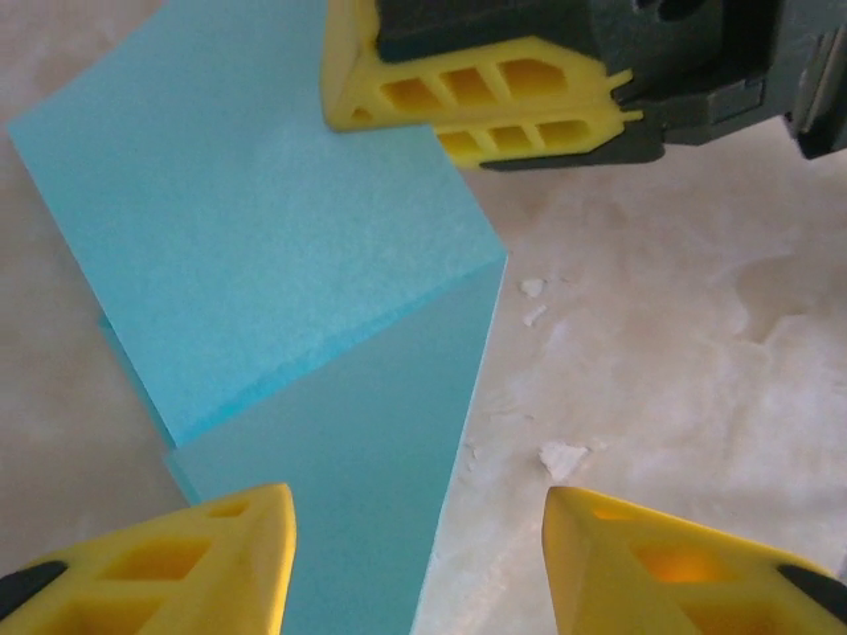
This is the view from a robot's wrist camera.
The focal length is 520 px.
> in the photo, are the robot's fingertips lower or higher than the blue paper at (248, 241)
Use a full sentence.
The robot's fingertips are lower in the photo.
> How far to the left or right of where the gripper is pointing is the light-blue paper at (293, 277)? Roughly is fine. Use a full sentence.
The lateral move that lines the hand up with the light-blue paper at (293, 277) is 3 centimeters left.
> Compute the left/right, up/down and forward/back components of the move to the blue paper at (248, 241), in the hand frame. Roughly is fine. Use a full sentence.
The move that takes the tool tip to the blue paper at (248, 241), in its own frame, is 4 centimeters left, 4 centimeters up and 5 centimeters forward.
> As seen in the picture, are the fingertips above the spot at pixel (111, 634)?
Yes.
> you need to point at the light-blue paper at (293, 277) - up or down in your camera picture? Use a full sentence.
In my own camera frame, to point at the light-blue paper at (293, 277) I have to go up.
